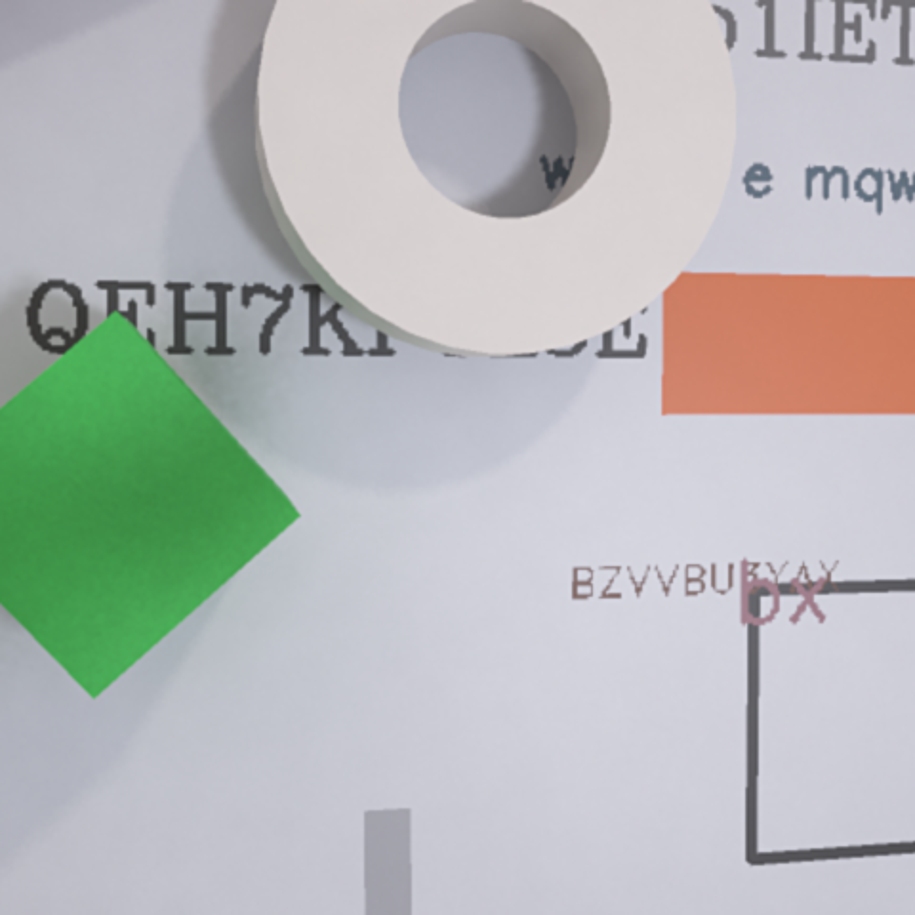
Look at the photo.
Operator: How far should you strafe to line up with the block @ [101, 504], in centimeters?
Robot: left 4.2 cm
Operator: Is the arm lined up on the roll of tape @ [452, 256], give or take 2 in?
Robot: yep
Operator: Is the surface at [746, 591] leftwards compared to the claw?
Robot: nope
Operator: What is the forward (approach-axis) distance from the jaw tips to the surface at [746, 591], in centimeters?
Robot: 10.1 cm
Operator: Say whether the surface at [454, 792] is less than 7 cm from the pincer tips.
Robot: nope
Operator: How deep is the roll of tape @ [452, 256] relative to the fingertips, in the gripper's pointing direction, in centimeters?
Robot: 10.0 cm
